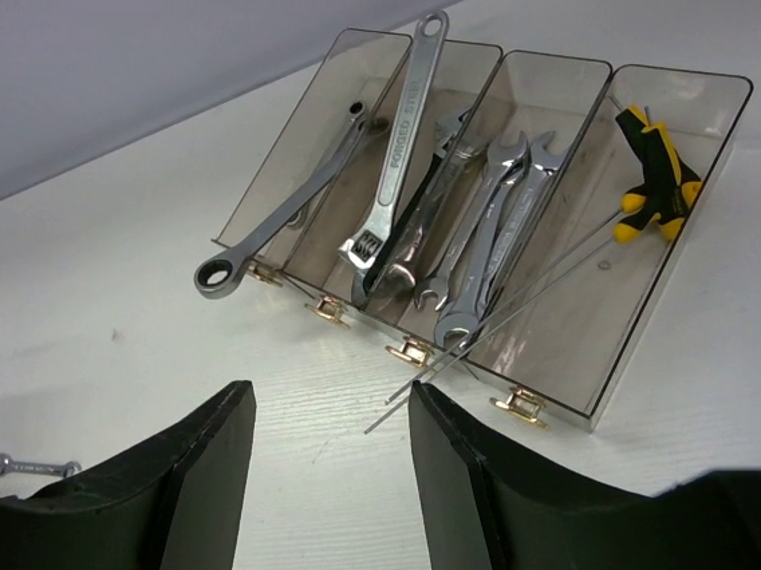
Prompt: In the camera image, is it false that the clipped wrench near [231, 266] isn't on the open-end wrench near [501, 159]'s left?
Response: yes

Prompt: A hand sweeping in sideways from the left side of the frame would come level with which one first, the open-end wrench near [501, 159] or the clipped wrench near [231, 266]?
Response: the clipped wrench

